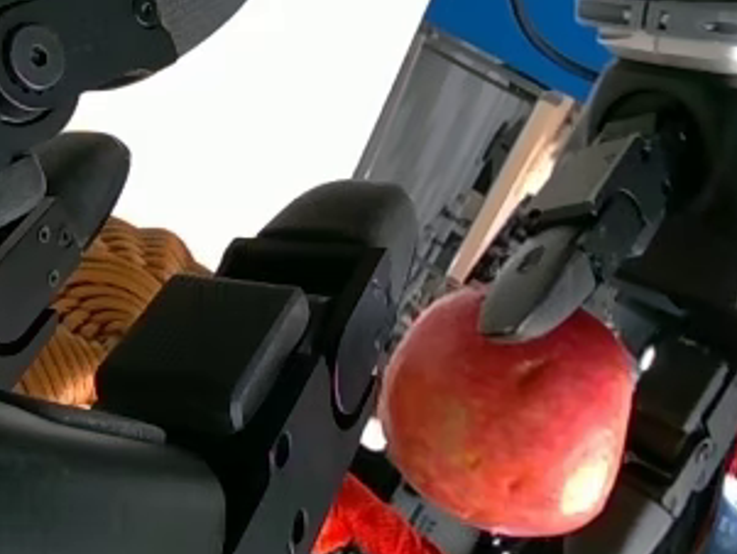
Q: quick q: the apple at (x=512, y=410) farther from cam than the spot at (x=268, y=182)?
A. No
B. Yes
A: A.
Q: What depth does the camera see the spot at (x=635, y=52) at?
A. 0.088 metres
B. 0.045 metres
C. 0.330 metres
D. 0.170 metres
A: C.
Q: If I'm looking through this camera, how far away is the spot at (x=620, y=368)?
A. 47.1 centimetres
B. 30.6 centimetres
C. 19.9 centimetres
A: B.
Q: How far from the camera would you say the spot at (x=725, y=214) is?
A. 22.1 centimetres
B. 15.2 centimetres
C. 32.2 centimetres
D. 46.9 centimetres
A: C.
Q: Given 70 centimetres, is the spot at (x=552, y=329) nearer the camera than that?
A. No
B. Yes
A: B.
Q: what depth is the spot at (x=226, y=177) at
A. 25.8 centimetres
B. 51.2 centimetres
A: B.
